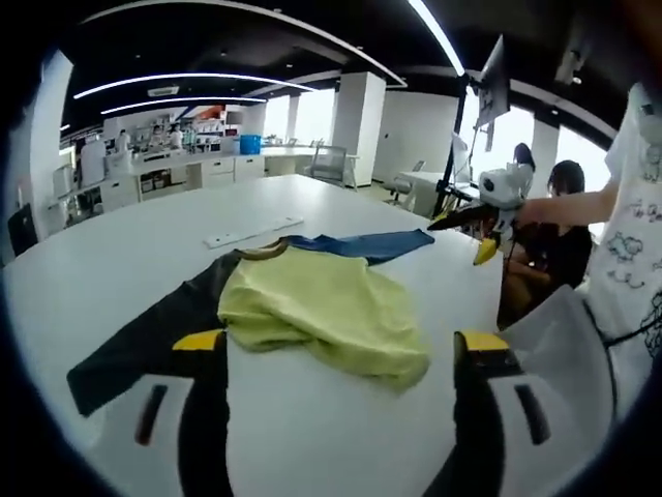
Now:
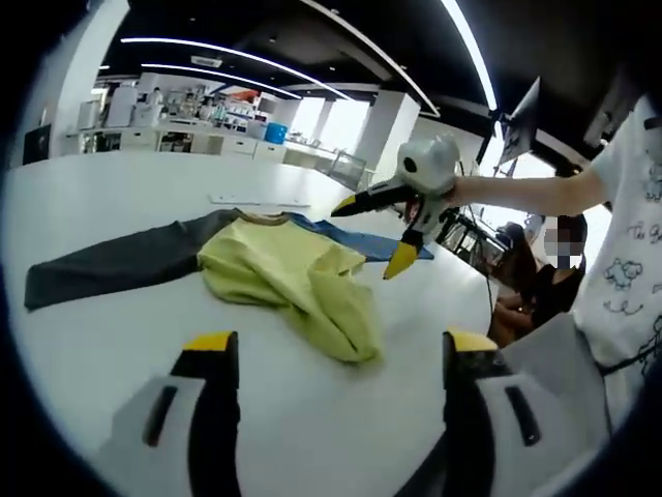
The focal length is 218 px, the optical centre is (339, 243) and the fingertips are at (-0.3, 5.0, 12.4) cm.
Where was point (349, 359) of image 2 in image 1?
[387, 378]
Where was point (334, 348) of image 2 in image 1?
[370, 370]
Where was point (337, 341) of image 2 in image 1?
[371, 362]
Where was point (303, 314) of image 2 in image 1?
[330, 346]
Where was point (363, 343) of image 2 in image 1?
[399, 358]
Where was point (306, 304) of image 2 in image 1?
[331, 335]
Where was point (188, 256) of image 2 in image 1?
[209, 316]
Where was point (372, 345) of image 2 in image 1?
[409, 357]
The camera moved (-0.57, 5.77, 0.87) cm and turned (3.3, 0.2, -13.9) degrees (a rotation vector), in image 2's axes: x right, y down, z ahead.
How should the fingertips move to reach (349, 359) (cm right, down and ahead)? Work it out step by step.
Match in image 1: (387, 378)
Lens distortion: too large to triangulate
Depth ≈ 21.2 cm
Right of the camera ≈ 1.1 cm
Down from the camera ≈ 12.6 cm
From the fingertips = (right, down, depth) − fingertips = (1.1, 12.6, 21.2) − (-0.3, 5.0, 12.4) = (1.4, 7.6, 8.8) cm
Between the fingers? no
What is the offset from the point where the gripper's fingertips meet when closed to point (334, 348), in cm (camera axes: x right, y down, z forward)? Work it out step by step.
Match in image 1: (370, 370)
Lens distortion: too large to triangulate
Depth ≈ 21.9 cm
Right of the camera ≈ -0.5 cm
Down from the camera ≈ 11.5 cm
From the fingertips = (right, down, depth) − fingertips = (-0.5, 11.5, 21.9) − (-0.3, 5.0, 12.4) = (-0.2, 6.5, 9.5) cm
Between the fingers? no
